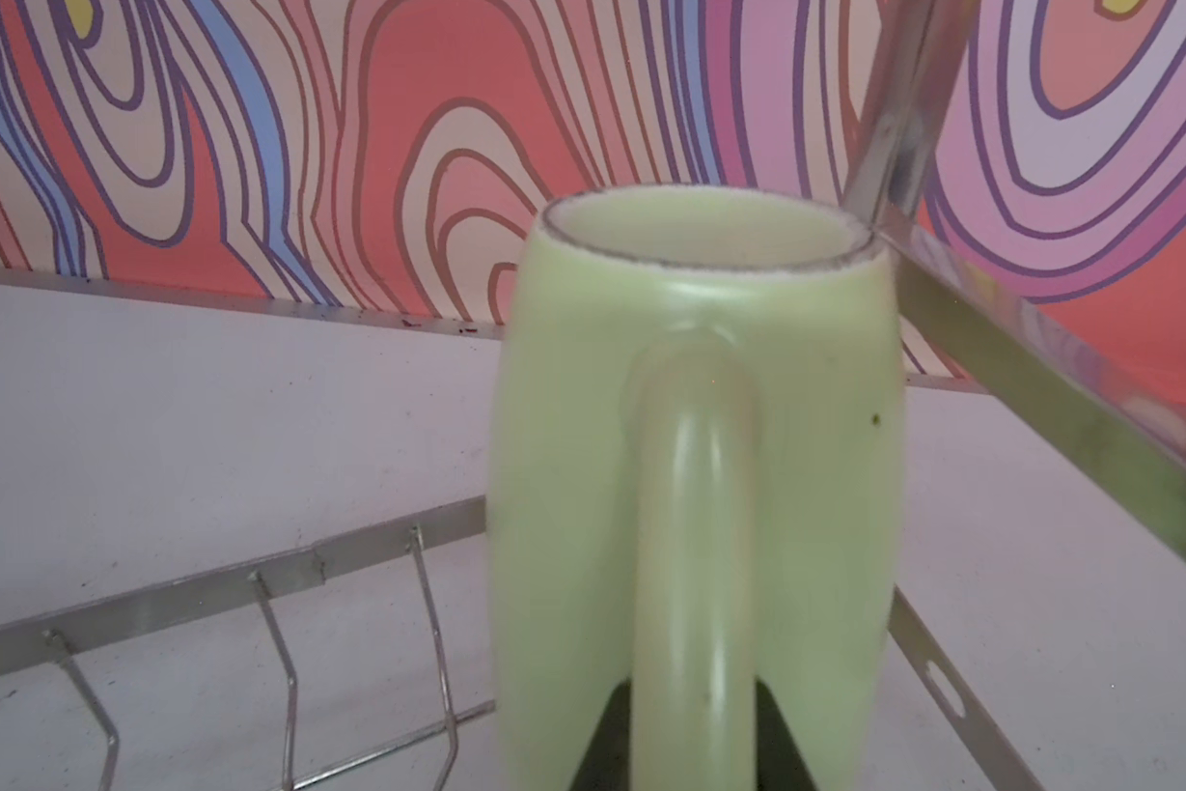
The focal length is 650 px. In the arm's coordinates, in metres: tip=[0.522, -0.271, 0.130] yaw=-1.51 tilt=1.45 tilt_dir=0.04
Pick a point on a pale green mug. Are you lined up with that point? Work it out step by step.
Pale green mug: at (694, 503)
Going straight down, the gripper lands at: (685, 730)
Error right in the image ≈ -0.005 m
Error up in the image ≈ 0.003 m
Image right, in the arm's axes = (cos(yaw), sin(yaw)) = (cos(-1.51), sin(-1.51)) = (0.061, -0.998)
Image up, in the arm's axes = (-sin(yaw), cos(yaw)) = (0.998, 0.061)
Move = error right * image right + error up * image up = -0.005 * (0.061, -0.998) + 0.003 * (0.998, 0.061) = (0.003, 0.005) m
New position = tip + move = (0.522, -0.271) + (0.003, 0.005) = (0.525, -0.266) m
Length of the move = sqrt(0.003^2 + 0.005^2) = 0.006 m
Lined up (within 0.02 m)? 0.006 < 0.02, so yes
